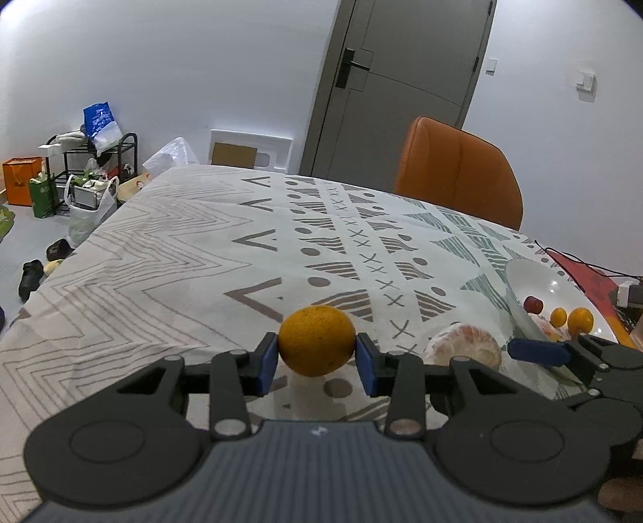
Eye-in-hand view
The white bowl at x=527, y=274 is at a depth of 31.4 cm.
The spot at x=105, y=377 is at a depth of 13.2 cm.
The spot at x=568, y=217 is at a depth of 81.8 cm.
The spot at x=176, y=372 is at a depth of 8.1 cm.
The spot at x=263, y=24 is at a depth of 114.1 cm.
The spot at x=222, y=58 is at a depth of 122.8 cm.
